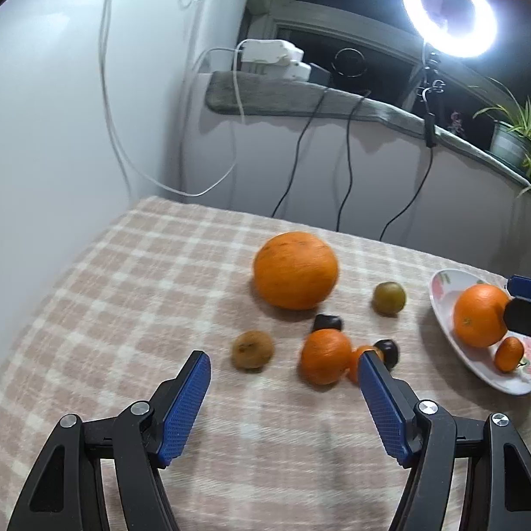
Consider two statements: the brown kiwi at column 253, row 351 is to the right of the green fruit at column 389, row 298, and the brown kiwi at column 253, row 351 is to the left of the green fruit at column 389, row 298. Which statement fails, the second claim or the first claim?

the first claim

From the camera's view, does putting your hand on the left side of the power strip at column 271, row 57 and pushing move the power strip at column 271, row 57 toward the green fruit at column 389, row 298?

yes

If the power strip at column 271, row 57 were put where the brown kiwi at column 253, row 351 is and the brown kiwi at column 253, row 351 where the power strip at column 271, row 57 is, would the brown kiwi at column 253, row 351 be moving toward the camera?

no

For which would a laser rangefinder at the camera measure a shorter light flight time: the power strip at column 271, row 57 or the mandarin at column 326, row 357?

the mandarin

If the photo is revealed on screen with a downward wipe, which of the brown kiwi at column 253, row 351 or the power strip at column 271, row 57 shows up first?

the power strip

